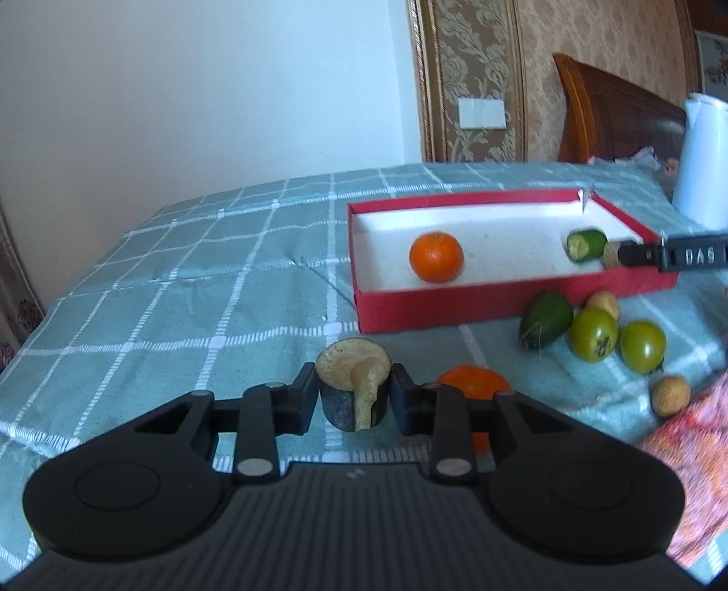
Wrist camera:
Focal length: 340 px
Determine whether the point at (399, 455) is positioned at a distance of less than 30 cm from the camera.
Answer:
Yes.
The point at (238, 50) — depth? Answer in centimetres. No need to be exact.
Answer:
64 cm.
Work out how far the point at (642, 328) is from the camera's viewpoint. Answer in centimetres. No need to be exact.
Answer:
15 cm.
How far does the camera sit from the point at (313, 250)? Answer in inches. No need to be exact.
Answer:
14 in.
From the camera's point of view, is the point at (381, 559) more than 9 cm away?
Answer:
No.
